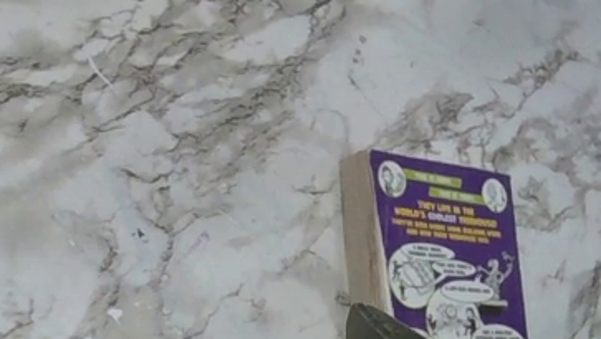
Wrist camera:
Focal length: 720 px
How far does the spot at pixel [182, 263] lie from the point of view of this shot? 393 mm.
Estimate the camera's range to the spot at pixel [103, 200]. 377 mm.
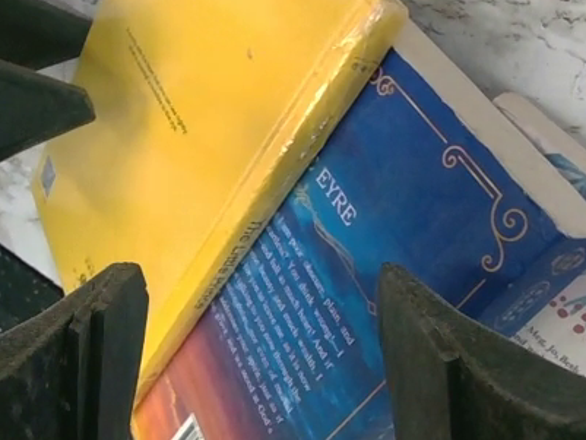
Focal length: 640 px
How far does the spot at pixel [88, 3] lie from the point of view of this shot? 313 mm.
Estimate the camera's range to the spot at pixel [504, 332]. 174 mm.
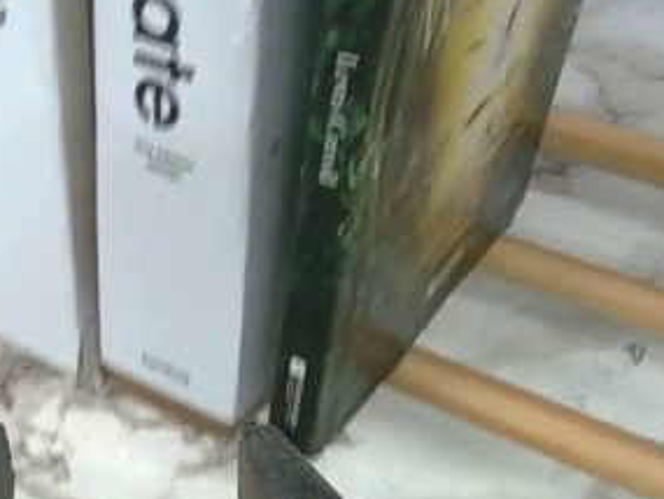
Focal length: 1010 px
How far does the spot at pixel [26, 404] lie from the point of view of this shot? 424 mm.
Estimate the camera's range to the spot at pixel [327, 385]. 245 mm.
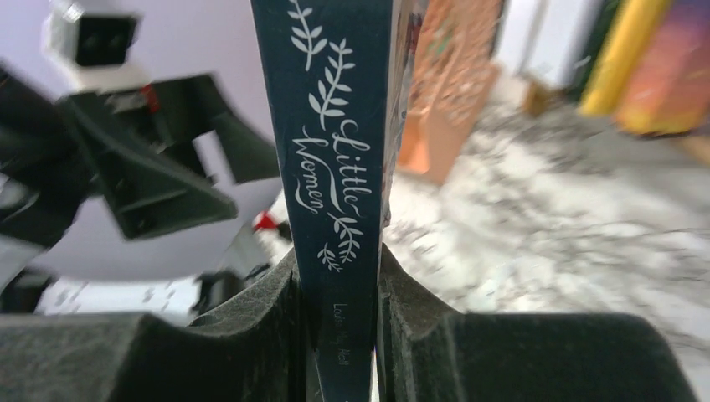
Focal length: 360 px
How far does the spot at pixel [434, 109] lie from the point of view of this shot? 451 mm.
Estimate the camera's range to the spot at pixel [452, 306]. 422 mm.
